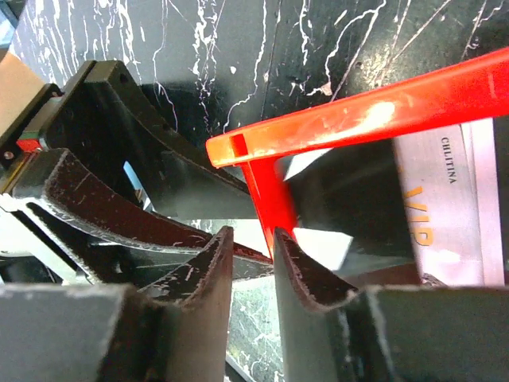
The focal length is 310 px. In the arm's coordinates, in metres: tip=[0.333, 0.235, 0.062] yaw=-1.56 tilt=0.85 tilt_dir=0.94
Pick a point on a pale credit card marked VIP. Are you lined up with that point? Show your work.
Pale credit card marked VIP: pixel (445, 216)
Spot straight below the gripper: (304, 206)
Error right in the picture ~ 0.068 m
Error up in the picture ~ 0.013 m (measured in the arm's xy plane; from this camera angle, the point appears below the landing spot)
Picture right, in the arm's axes = (cos(yaw), sin(yaw)) = (cos(-1.56), sin(-1.56)) = (0.011, -1.000)
Picture up, in the arm's axes = (-sin(yaw), cos(yaw)) = (1.000, 0.011)
Move = error right * picture right + error up * picture up = 0.068 * (0.011, -1.000) + 0.013 * (1.000, 0.011) = (0.014, -0.068) m
New position = tip + move = (0.333, 0.235) + (0.014, -0.068) = (0.347, 0.167) m
Length of the move = sqrt(0.014**2 + (-0.068)**2) = 0.069 m
Lined up (within 0.02 m)? 0.069 >= 0.02, so no
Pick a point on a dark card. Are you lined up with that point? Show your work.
Dark card: pixel (350, 192)
Spot straight below the gripper: (304, 206)
Error right in the picture ~ 0.024 m
Error up in the picture ~ 0.014 m
Picture right, in the arm's axes = (cos(yaw), sin(yaw)) = (cos(-1.56), sin(-1.56)) = (0.011, -1.000)
Picture up, in the arm's axes = (-sin(yaw), cos(yaw)) = (1.000, 0.011)
Move = error right * picture right + error up * picture up = 0.024 * (0.011, -1.000) + 0.014 * (1.000, 0.011) = (0.014, -0.024) m
New position = tip + move = (0.333, 0.235) + (0.014, -0.024) = (0.347, 0.211) m
Length of the move = sqrt(0.014**2 + (-0.024)**2) = 0.028 m
Lined up (within 0.02 m)? 0.028 >= 0.02, so no
